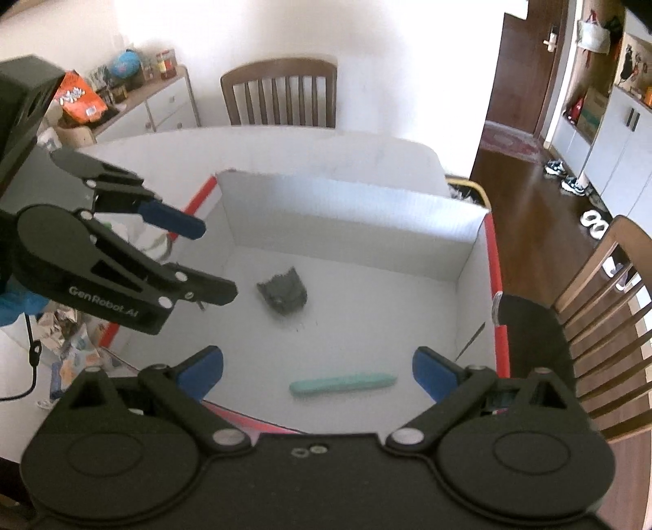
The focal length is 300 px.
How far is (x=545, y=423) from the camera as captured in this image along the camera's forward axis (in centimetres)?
4.5

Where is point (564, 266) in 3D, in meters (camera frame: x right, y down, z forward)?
(1.248, -0.001, 1.117)

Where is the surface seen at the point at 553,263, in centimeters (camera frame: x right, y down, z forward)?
(116.8, -1.5, 113.6)

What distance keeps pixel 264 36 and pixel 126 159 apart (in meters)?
0.712

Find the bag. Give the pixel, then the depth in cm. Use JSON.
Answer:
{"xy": [283, 296], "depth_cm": 28.8}

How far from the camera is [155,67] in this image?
0.959m

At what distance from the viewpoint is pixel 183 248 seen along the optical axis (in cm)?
25.6

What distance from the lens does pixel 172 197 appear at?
0.462m

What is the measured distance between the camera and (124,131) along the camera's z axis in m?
0.744

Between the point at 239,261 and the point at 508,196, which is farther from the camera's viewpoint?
the point at 508,196

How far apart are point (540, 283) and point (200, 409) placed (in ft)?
4.792

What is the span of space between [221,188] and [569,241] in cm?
174.8

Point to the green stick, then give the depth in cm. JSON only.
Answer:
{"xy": [342, 384], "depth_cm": 26.0}

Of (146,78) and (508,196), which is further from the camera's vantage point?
(508,196)

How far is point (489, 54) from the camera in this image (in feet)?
2.198

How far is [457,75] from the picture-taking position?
78.1 cm

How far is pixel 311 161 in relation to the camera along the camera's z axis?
1.628ft

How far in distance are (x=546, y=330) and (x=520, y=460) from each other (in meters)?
0.725

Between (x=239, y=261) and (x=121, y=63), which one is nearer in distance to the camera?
(x=239, y=261)
